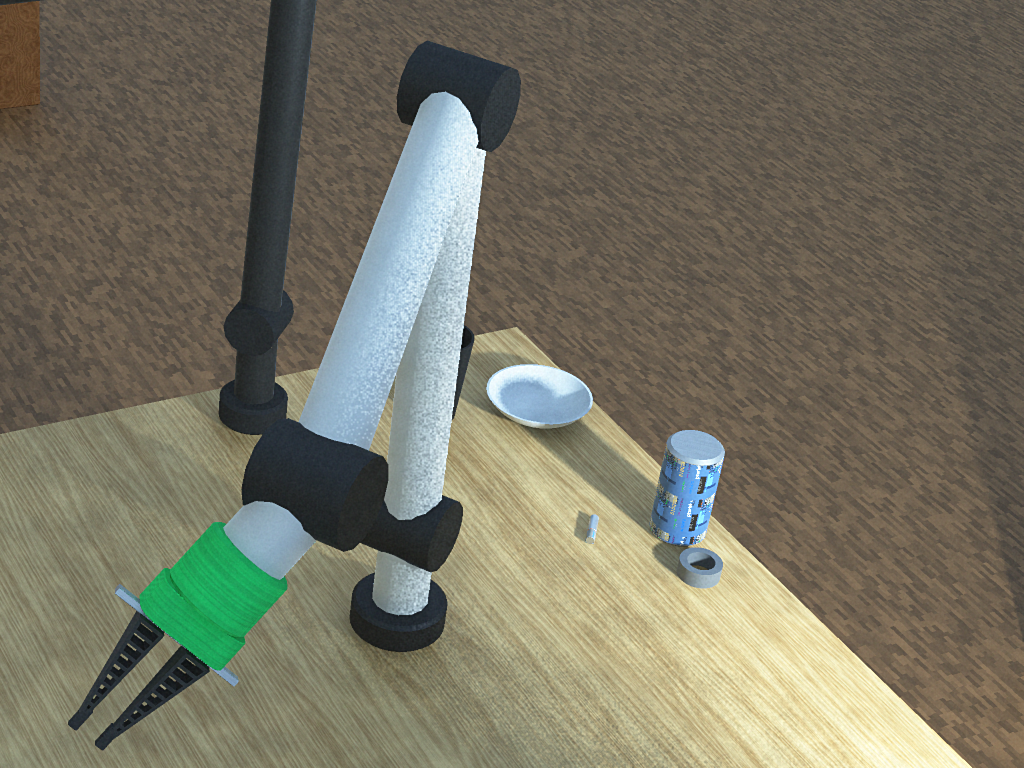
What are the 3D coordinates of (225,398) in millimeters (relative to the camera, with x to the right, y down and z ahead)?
(-337, 17, 2218)

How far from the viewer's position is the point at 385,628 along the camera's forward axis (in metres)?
1.92

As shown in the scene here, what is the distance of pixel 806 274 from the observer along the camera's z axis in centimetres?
463.7

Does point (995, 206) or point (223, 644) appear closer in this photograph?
point (223, 644)

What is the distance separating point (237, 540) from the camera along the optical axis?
138.5 centimetres

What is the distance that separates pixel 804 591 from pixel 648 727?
173.5cm

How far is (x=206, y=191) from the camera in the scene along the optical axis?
459.3cm

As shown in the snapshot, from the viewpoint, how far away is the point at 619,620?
202.6cm

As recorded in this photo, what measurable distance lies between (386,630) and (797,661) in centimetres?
44.3

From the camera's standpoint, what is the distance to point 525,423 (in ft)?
7.49

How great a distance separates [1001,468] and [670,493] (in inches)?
82.46

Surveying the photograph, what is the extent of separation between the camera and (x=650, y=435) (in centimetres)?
395.2

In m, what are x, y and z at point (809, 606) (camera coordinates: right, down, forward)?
(0.558, 0.417, 3.539)

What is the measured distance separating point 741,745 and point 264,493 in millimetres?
708

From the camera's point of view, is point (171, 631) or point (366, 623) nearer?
point (171, 631)

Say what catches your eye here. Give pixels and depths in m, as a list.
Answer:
- battery (592, 529): 2.138 m

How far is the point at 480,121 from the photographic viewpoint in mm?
1599

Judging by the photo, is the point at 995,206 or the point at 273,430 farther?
the point at 995,206
